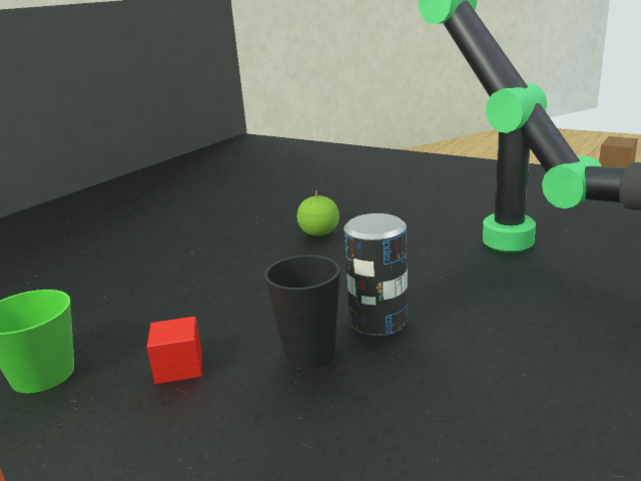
how far apart the can at column 377, row 274 and the cube at column 174, row 350
Answer in centimeters. Use a full sentence. -> The segment joining the can at column 377, row 274 and the cube at column 174, row 350 has a length of 21.7 centimeters.
how far apart the cup at column 305, row 308 and the spot at column 490, row 168
Answer in centimeters. Use a full sentence. -> The segment joining the cup at column 305, row 308 and the spot at column 490, row 168 has a length of 72.7 centimeters.
how far apart the spot at column 430, row 154 and the spot at column 275, row 296
Answer in centimeters. Use a full sentence. -> The segment joining the spot at column 430, row 154 and the spot at column 275, row 296 has a length of 80.7 centimeters.
